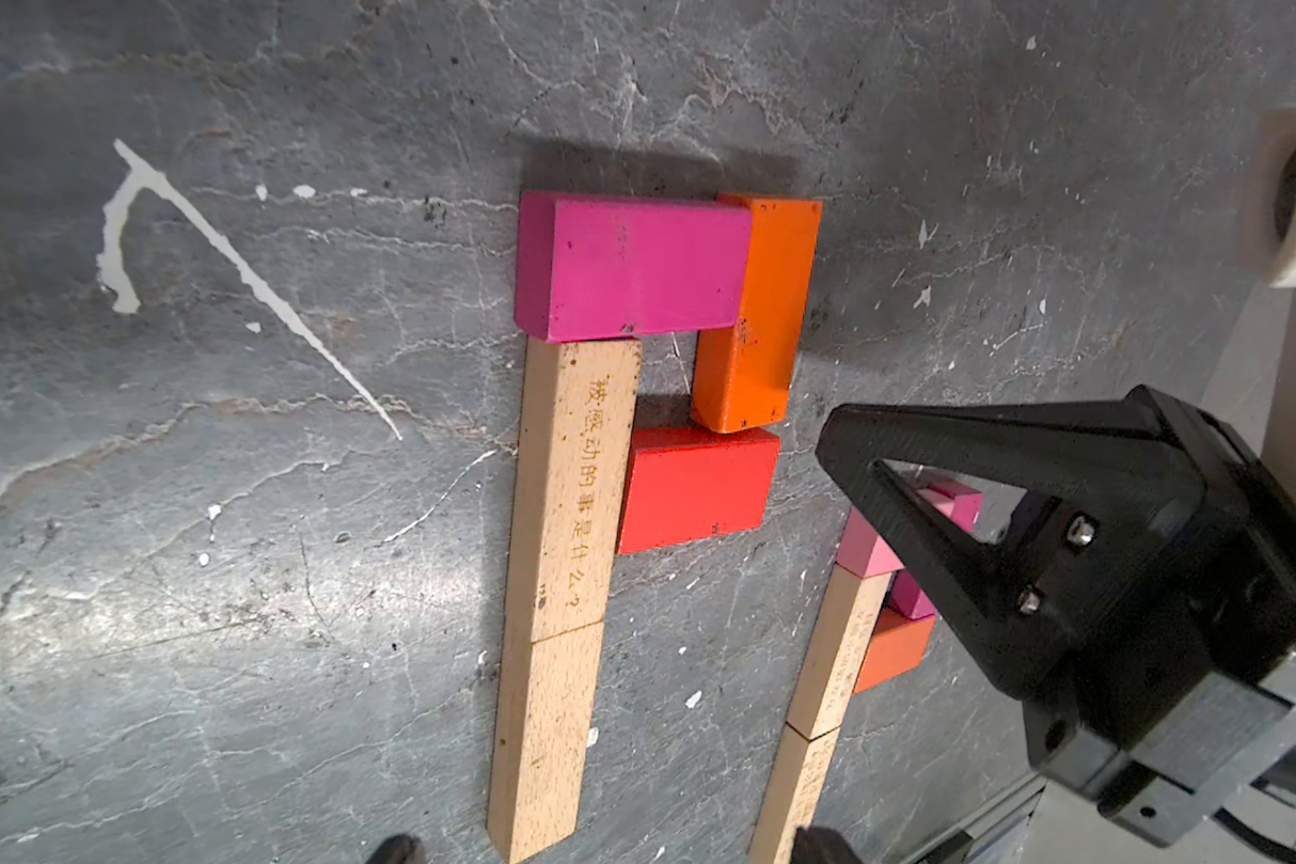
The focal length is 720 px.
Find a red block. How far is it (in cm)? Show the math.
Position in the image: (701, 476)
Endpoints: (698, 428), (698, 538)
Size in pixels = 538 - 428 = 110 px
Actual size ≈ 3.1 cm
Distance = focal length * actual size / size in pixels = 720 * 3.1 / 110 = 20.3 cm
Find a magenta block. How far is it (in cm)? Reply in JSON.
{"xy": [630, 268], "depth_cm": 16.4}
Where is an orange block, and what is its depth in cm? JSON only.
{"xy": [752, 352], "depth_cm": 20.0}
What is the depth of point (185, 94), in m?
0.115
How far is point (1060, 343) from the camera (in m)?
0.371
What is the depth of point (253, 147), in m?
0.123
